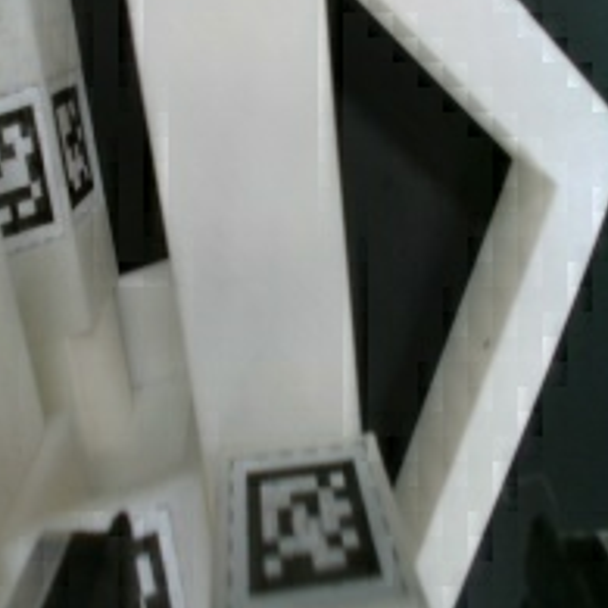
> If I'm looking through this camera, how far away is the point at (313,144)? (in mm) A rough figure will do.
About 84 mm from the camera.
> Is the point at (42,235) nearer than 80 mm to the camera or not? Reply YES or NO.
NO.
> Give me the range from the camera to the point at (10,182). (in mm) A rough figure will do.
The depth is 145 mm.
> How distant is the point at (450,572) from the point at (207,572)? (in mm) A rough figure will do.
I get 121 mm.
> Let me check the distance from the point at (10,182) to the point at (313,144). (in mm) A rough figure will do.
~107 mm
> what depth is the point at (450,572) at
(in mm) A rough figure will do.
Around 189 mm.
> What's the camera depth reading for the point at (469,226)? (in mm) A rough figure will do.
Around 195 mm.
